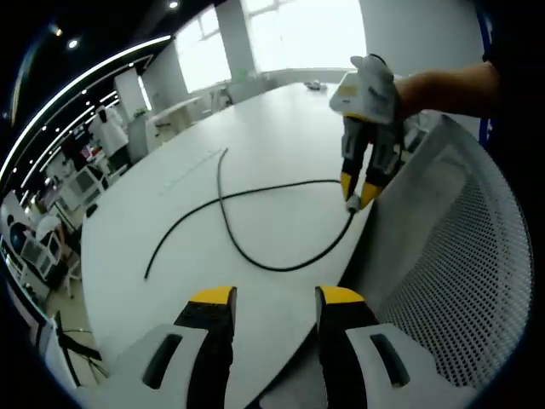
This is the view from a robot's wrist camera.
Could you estimate how far pixel 207,244 is from the camera? Answer in a sentence.
In this image, the depth of pixel 207,244 is roughly 14.0 in.
Is it the case that pixel 205,330 lies farther from the camera than pixel 266,217? Return a boolean.
false
In this picture, how far from the camera is pixel 392,334? Answer in a sentence.
Along the camera's viewing axis, pixel 392,334 is 1.8 in out.
is pixel 188,108 nearer to camera compared to pixel 216,191
Return a boolean.
false
How far away from the viewer does pixel 381,159 sit? Answer in a sentence.
Pixel 381,159 has a depth from the camera of 7.9 in.
If you stretched a string from pixel 266,217 straight to pixel 207,244, how long would it be? Answer in a sentence.
Taking depth into account, pixel 266,217 and pixel 207,244 are 5.6 in apart.
